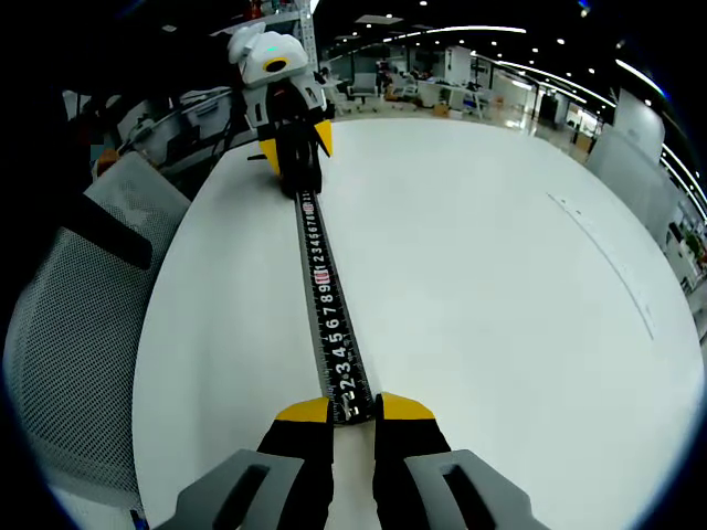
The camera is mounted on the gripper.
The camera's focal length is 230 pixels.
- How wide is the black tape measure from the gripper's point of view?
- My estimate is 2.5 cm.
